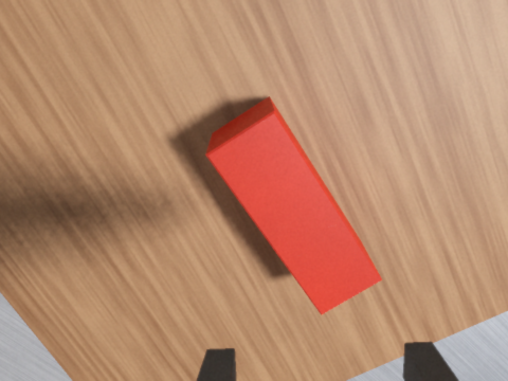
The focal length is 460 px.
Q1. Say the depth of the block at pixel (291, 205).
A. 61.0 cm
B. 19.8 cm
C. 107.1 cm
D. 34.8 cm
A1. B. 19.8 cm

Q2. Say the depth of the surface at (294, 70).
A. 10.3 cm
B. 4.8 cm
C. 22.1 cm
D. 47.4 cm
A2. C. 22.1 cm

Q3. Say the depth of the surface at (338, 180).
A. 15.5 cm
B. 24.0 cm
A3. B. 24.0 cm

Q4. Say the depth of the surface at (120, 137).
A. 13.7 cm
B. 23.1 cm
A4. B. 23.1 cm

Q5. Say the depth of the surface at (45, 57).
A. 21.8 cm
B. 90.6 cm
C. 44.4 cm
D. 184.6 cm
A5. A. 21.8 cm

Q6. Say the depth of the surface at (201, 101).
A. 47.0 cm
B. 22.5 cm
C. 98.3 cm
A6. B. 22.5 cm

